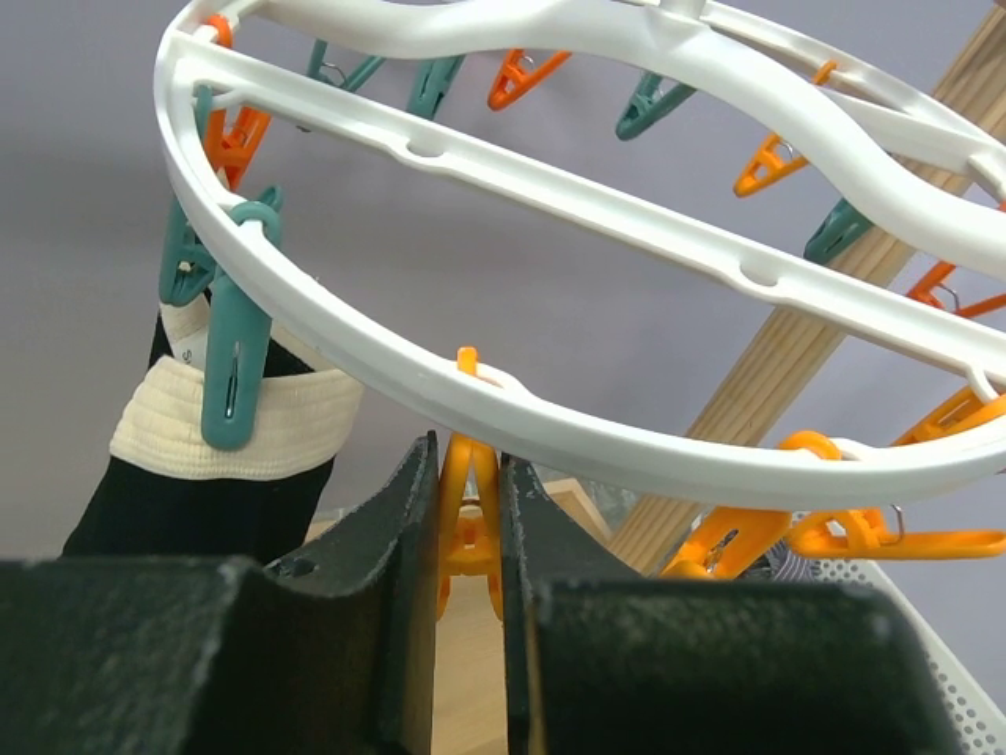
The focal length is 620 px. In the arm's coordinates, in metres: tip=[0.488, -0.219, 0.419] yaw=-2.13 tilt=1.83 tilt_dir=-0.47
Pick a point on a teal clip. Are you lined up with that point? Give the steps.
Teal clip: pixel (651, 103)
Going straight down, the gripper lands at: (476, 454)
Error right in the image ≈ 0.058 m
Error up in the image ≈ 0.210 m
Image right, in the arm's axes = (cos(yaw), sin(yaw)) = (cos(-2.13), sin(-2.13)) = (-0.531, -0.848)
Image up, in the arm's axes = (-sin(yaw), cos(yaw)) = (0.848, -0.531)
Move = error right × image right + error up × image up = 0.058 × (-0.531, -0.848) + 0.210 × (0.848, -0.531) = (0.147, -0.161) m
New position = tip + move = (0.488, -0.219) + (0.147, -0.161) = (0.635, -0.380) m
Length of the move = √(0.147² + (-0.161)²) = 0.218 m
Lined up (within 0.02 m)? 0.218 ≥ 0.02, so no
